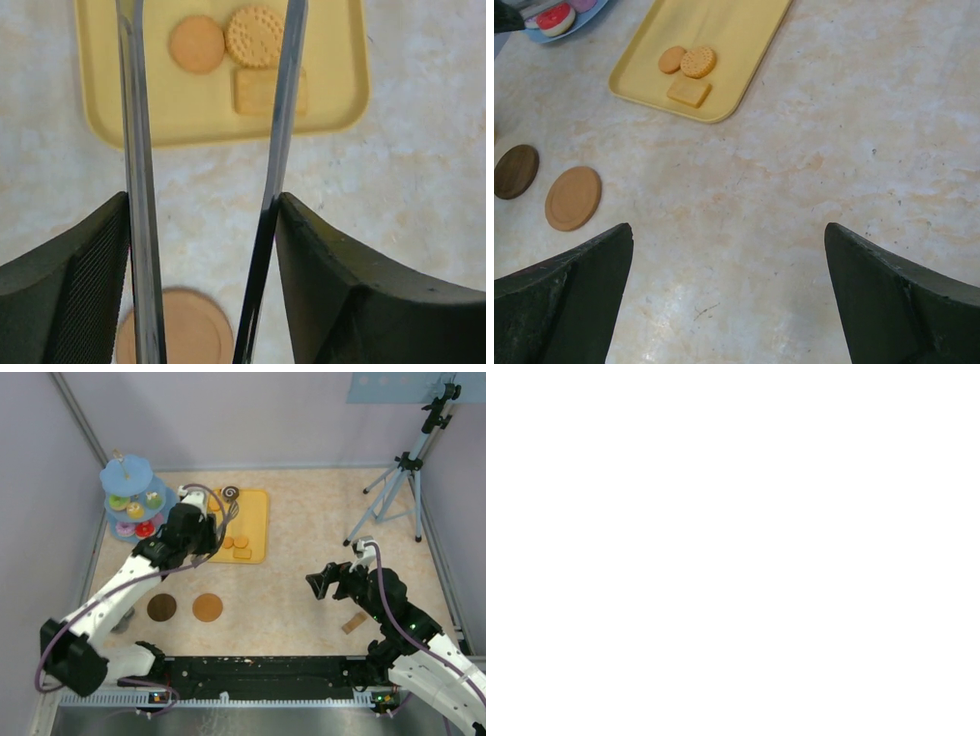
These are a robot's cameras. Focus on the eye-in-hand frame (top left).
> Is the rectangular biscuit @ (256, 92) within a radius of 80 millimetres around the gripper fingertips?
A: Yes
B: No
B
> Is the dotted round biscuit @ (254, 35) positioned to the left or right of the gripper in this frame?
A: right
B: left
A
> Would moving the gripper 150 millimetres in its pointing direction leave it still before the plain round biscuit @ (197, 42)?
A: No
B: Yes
B
